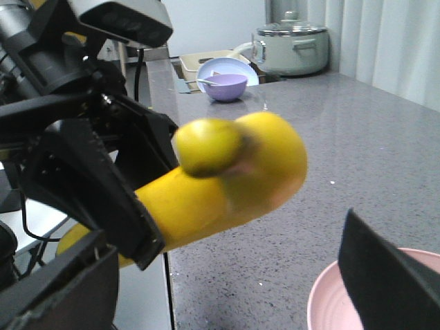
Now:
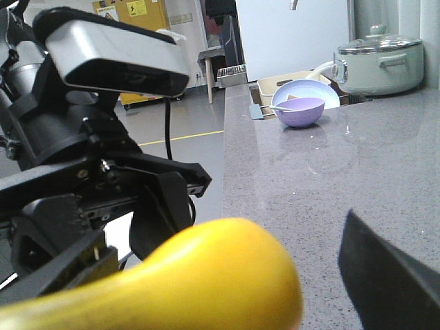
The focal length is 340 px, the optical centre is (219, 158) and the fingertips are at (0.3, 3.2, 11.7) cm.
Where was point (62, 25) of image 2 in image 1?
out of view
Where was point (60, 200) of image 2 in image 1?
[78, 123]
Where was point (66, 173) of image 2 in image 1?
[72, 103]
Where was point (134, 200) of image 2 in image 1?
[120, 138]
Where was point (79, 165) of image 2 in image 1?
[83, 98]
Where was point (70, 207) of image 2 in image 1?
[86, 129]
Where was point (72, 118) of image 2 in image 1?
[69, 57]
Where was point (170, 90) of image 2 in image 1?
[154, 41]
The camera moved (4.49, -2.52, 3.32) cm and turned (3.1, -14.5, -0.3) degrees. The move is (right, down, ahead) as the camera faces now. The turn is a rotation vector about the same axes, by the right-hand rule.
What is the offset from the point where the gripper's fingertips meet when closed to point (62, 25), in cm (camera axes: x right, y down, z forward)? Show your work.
Same point in image 1: out of view, so can't triangulate
Depth by eye ~ 15.5 cm
Right of the camera = (x - centre x) * depth / focal length = (62 - 219) * 15.5 / 340 = -7.2 cm
Down from the camera = (y - centre y) * depth / focal length = (25 - 158) * 15.5 / 340 = -6.1 cm
Offset = (right, down, depth) - fingertips = (-7.2, -6.1, 15.5) - (0.3, 3.2, 11.7) = (-7.5, -9.3, 3.8) cm
Between the fingers? no
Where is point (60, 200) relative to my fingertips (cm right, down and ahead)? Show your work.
Same point in image 1: (78, 123)
Lens distortion: small
Without the rotation = (78, 123) rotated by (-3.1, 14.5, 0.3) degrees = (172, 143)
Shift in x = 172 - 60 = 112 px
Pixels from centre = 172 - 219 = -47 px
Depth = (focal length * move right - pixels from centre * move ahead) / shift = (340 * 4.49 - (-47) * 3.32) / 112 = (1526.6 - (-156.04)) / 112 = 1682.64 / 112 = 15.0 cm
Right of the camera = (x - centre x) * depth / focal length = (60 - 219) * 15.0 / 340 = -7.0 cm
Down from the camera = (y - centre y) * depth / focal length = (200 - 158) * 15.0 / 340 = 1.9 cm
Offset = (right, down, depth) - fingertips = (-7.0, 1.9, 15.0) - (0.3, 3.2, 11.7) = (-7.3, -1.3, 3.3) cm
Between the fingers? no
